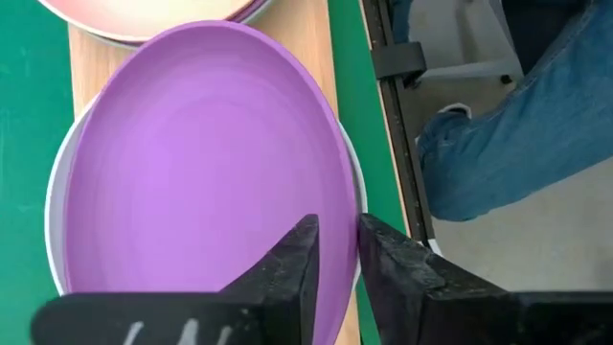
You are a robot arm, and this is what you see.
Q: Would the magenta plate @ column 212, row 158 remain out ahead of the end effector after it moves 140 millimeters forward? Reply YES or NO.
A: NO
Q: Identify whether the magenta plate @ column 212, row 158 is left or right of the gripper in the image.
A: left
